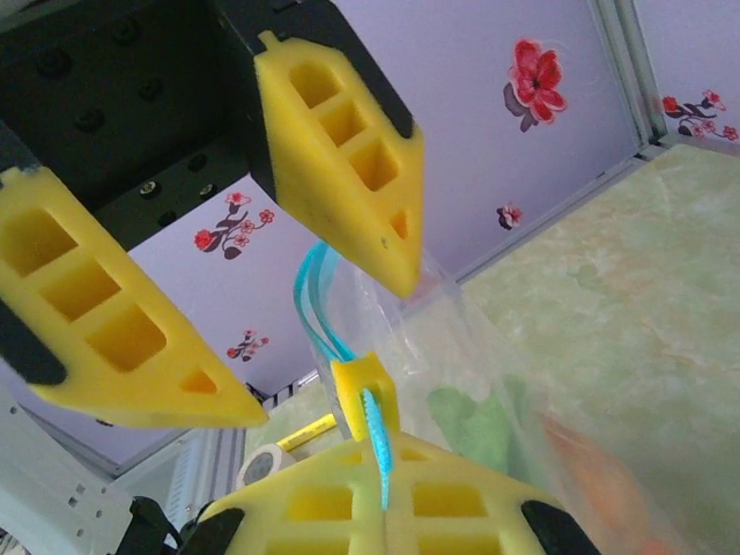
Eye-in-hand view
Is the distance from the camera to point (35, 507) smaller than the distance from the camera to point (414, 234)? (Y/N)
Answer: N
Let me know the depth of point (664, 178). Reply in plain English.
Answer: It's 53.8 centimeters away.
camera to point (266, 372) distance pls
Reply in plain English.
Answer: Point (266, 372) sits about 74.5 centimeters away.
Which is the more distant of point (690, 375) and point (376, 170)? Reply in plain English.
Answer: Point (690, 375) is more distant.
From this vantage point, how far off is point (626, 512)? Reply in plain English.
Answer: The camera is 30.9 centimeters from point (626, 512).
